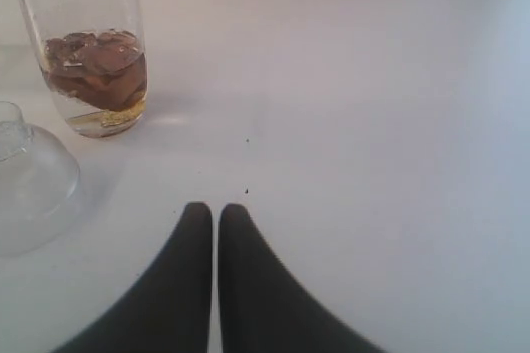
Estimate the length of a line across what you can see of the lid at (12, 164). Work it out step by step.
Real span ≈ 9.9 cm
Opposite edges: (7, 255), (16, 105)
Span in pixels = √((16 − 7)² + (255 − 105)²) = 150 px
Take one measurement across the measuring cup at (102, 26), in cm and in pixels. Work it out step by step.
Real span ≈ 8.1 cm
Opposite edges: (31, 37), (141, 20)
Span in pixels = √((141 − 31)² + (37 − 20)²) = 111 px
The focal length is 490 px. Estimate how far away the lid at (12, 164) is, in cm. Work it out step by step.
Depth = focal length × real span / span in pixels = 490 × 9.9 / 150 = 32.3 cm
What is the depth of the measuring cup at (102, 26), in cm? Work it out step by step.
Depth = focal length × real span / span in pixels = 490 × 8.1 / 111 = 35.8 cm
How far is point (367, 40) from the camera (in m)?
0.53
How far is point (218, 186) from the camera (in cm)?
36.0
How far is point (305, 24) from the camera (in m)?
0.56
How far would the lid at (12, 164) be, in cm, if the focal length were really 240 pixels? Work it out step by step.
Depth = focal length × real span / span in pixels = 240 × 9.9 / 150 = 15.8 cm
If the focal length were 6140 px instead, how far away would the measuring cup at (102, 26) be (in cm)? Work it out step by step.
Depth = focal length × real span / span in pixels = 6140 × 8.1 / 111 = 448.1 cm
